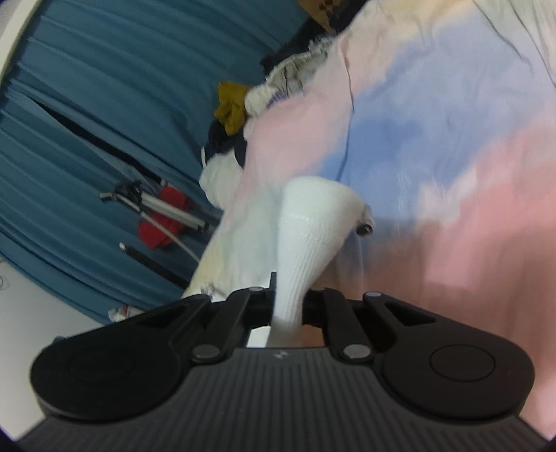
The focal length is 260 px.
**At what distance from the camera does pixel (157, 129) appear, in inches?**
Its depth is about 53.5 inches.

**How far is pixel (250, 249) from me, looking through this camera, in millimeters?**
Its depth is about 436 millimeters.

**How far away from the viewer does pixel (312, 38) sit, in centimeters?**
Pixel (312, 38) sits about 129.8 centimeters away.

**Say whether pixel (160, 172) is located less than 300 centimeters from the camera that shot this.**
Yep

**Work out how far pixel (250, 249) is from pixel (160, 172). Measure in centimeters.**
I'd say 129.0 centimeters.

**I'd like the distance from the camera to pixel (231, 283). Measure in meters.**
Its depth is about 0.457 meters.

